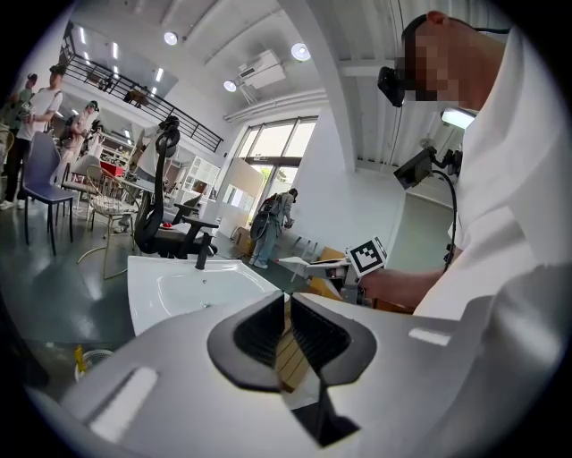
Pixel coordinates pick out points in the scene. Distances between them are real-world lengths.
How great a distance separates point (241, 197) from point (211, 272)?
3.199 meters

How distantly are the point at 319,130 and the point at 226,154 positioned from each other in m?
3.852

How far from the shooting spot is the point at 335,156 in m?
2.886

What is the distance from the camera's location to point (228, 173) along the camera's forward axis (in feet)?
9.577

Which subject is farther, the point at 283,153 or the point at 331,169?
the point at 283,153

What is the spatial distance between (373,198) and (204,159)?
4854mm

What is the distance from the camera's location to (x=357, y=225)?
2.450 metres

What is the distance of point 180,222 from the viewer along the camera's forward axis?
1187mm

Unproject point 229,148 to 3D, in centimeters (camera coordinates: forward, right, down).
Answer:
(499.3, -238.1, -334.4)

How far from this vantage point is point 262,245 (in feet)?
7.475

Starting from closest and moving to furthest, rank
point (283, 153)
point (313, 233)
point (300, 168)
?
point (313, 233)
point (300, 168)
point (283, 153)

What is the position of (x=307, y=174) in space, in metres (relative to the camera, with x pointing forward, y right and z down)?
(3.145, 0.544, -1.297)

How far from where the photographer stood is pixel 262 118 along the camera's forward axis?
4489 mm

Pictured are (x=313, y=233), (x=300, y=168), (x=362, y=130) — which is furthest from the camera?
(x=300, y=168)

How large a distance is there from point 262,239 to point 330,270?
2.036 m

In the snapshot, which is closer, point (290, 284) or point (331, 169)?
point (290, 284)

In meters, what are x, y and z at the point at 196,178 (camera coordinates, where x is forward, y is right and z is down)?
(3.726, -2.863, -1.587)

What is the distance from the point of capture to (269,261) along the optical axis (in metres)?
2.797

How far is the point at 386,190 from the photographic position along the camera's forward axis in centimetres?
228.2

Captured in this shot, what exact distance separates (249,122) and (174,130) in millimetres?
5904

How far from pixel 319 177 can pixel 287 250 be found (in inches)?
71.55

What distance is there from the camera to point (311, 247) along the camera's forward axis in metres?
2.436

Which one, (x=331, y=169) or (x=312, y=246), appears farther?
(x=331, y=169)
